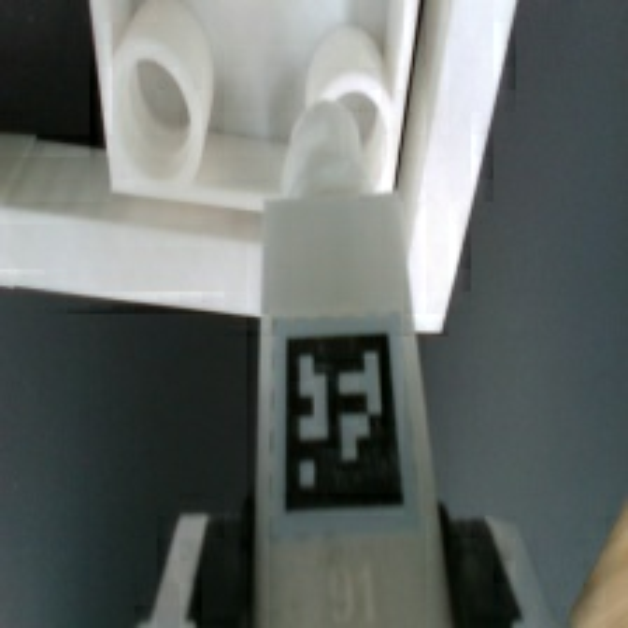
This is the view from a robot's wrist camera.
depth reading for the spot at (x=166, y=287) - 185 millimeters.
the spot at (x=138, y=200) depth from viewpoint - 182 millimeters.
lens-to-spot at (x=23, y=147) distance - 186 millimeters.
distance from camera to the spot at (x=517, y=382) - 241 millimeters.
